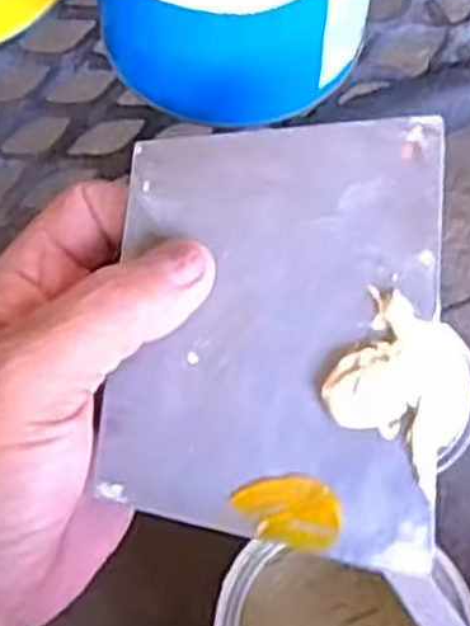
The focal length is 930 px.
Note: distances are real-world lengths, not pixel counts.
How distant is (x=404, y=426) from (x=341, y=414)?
0.017 m

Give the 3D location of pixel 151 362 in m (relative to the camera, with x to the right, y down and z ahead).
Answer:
(-0.023, 0.013, 0.258)

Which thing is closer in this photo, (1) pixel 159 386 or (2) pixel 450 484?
(1) pixel 159 386

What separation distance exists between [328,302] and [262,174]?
0.135 ft

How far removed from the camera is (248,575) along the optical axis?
598mm

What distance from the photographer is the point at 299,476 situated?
0.819 feet

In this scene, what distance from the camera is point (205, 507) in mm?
249

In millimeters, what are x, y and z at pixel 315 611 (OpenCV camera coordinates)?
(61, 226, 743)

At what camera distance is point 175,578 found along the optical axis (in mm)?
720

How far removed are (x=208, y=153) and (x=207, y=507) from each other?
98mm

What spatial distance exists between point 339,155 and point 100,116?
5.16 inches

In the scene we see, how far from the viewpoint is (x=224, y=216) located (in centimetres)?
26.3

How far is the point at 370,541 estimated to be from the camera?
245mm

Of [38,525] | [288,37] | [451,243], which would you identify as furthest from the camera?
[451,243]

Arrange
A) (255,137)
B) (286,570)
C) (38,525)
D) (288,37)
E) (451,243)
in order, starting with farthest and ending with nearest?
(451,243) > (286,570) > (288,37) > (255,137) > (38,525)

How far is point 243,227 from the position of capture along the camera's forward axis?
0.859 ft

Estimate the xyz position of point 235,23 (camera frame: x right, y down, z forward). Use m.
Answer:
(0.000, -0.101, 0.317)

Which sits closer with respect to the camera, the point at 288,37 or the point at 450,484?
the point at 288,37

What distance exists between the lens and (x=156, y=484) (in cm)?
25.2

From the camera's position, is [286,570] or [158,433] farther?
[286,570]

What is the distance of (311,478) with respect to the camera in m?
0.250

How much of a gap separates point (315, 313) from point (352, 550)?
6.2cm

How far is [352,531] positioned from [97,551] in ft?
0.250
